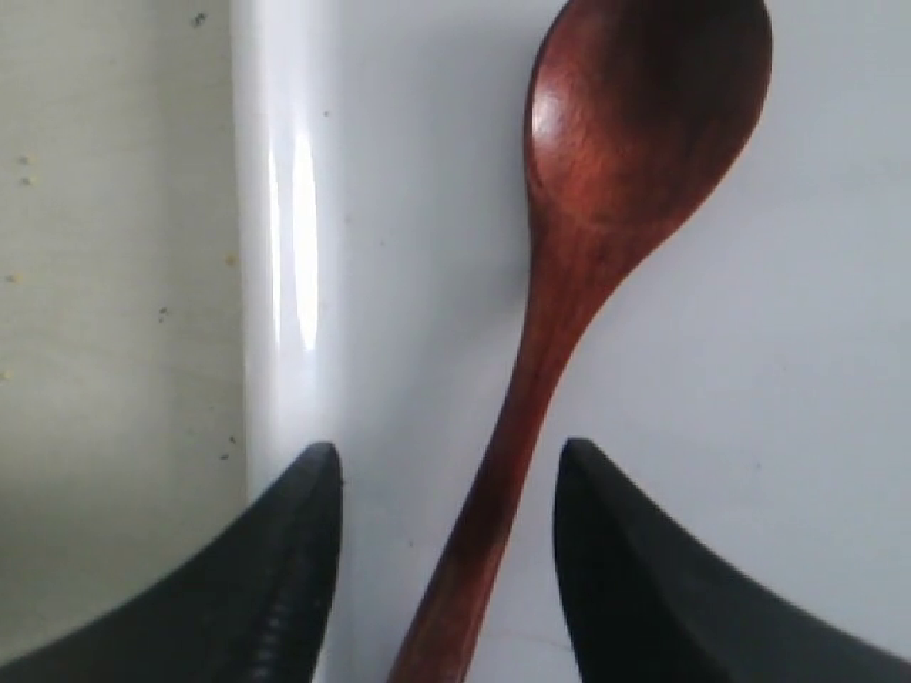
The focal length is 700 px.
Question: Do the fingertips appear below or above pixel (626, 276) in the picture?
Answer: below

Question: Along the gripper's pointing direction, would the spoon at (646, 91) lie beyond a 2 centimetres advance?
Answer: yep

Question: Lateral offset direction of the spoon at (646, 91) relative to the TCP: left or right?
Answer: right

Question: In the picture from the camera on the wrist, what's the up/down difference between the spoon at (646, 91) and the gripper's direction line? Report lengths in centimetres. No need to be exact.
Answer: 6 up

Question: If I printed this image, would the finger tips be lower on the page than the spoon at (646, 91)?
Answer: yep

